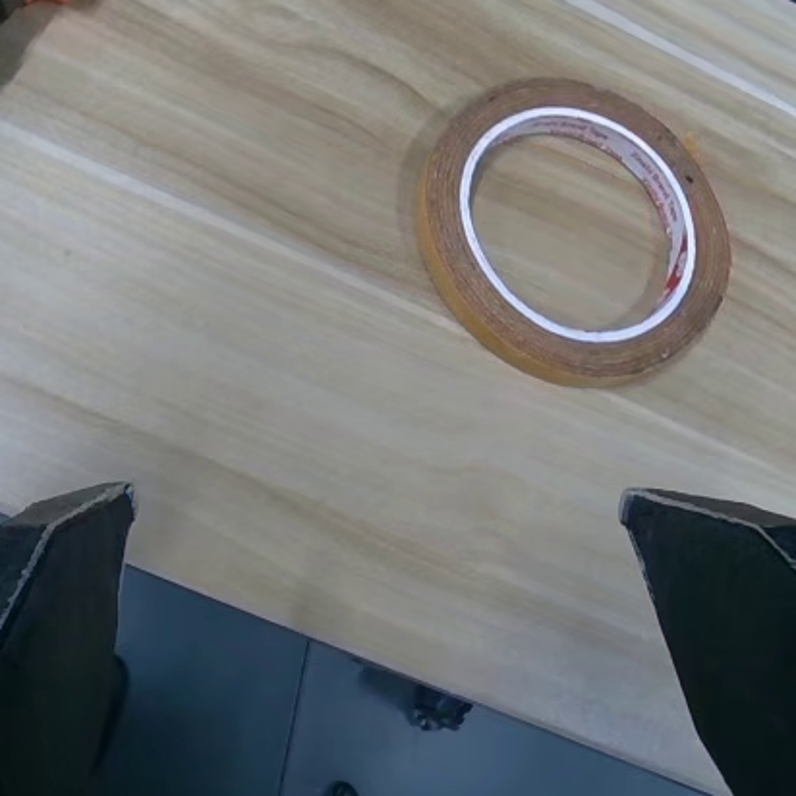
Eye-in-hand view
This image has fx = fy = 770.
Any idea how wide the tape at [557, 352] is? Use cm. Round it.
Around 11 cm across.
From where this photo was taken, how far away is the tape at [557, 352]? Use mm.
It's 236 mm away.
